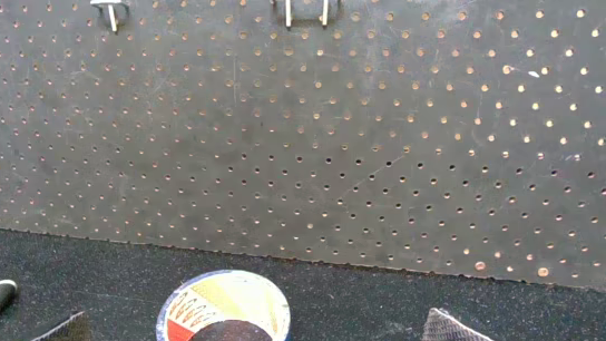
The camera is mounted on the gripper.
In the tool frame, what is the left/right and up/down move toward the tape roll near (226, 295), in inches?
1.1 inches to the left and 5.1 inches down
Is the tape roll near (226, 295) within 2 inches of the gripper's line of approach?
no
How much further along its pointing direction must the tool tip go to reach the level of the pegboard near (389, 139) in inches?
8.9 inches
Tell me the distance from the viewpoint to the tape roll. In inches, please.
11.5 inches
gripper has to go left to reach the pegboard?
no
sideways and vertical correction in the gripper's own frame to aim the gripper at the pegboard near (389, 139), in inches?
4.2 inches to the right and 1.0 inches down
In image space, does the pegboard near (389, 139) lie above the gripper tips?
yes
